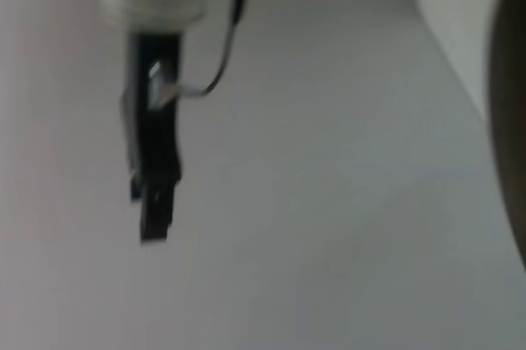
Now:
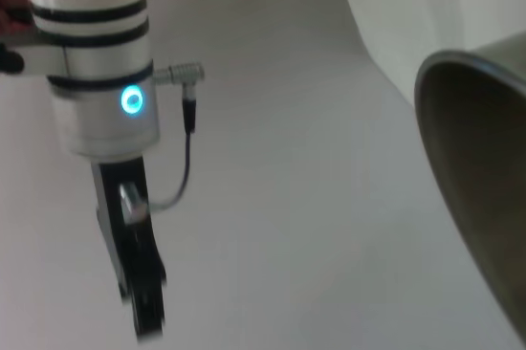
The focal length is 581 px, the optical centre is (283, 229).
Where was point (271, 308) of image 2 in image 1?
[278, 256]
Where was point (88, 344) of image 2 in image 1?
[92, 271]
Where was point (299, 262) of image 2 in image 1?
[312, 214]
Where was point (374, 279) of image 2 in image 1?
[385, 239]
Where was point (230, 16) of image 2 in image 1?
out of view
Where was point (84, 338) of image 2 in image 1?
[89, 264]
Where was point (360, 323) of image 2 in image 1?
[366, 281]
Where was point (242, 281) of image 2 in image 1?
[252, 226]
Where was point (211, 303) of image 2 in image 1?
[219, 245]
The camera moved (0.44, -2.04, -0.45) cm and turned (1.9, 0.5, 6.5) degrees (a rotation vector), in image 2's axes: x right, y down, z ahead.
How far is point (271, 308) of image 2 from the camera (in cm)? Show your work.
Same point in image 1: (278, 256)
Lens distortion: small
Corrected for the turn = (278, 256) rotated by (-1.9, -0.5, -6.5) degrees = (277, 276)
Parallax in y = 276 - 308 = -32 px
Pixels from centre = 276 - 229 = 47 px
Depth = (focal length × move down - pixels from centre × move ahead) / parallax = (581 × (-2.04) - 47 × (-0.45)) / (-32) = (-1185.24 - (-21.15)) / (-32) = -1164.09 / (-32) = 36.4 cm
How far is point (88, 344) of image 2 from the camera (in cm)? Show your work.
Same point in image 1: (92, 271)
Lens distortion: small
Corrected for the turn = (92, 271) rotated by (-1.9, -0.5, -6.5) degrees = (93, 312)
Parallax in y = 312 - 344 = -32 px
Pixels from centre = 312 - 229 = 83 px
Depth = (focal length × move down - pixels from centre × move ahead) / parallax = (581 × (-2.04) - 83 × (-0.45)) / (-32) = (-1185.24 - (-37.35)) / (-32) = -1147.89 / (-32) = 35.9 cm
